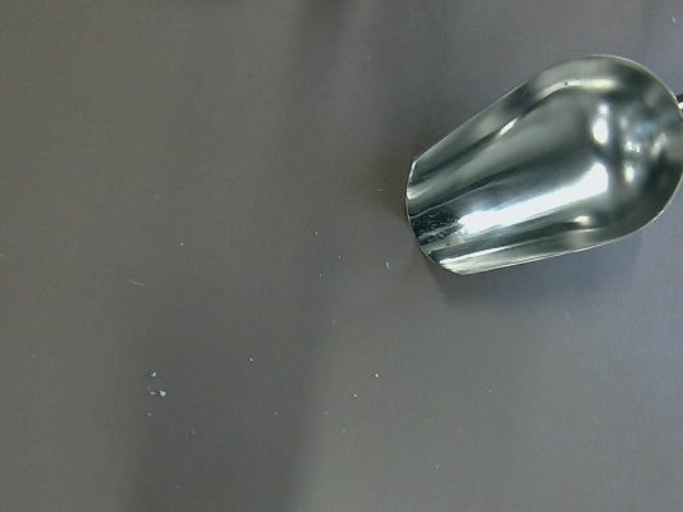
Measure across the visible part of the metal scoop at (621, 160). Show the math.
Real span ≈ 9.2 cm
Opposite edges: (592, 57), (641, 227)
Span in the image = √((641 - 592)² + (227 - 57)²) = 177 px
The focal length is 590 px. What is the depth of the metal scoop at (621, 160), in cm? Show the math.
Distance from the camera = focal length × real span / span in the image = 590 × 9.2 / 177 = 30.7 cm
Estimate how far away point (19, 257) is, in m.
0.323
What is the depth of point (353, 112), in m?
0.337
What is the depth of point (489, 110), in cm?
31.4
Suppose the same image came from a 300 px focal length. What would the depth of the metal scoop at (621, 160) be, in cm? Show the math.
Distance from the camera = focal length × real span / span in the image = 300 × 9.2 / 177 = 15.6 cm
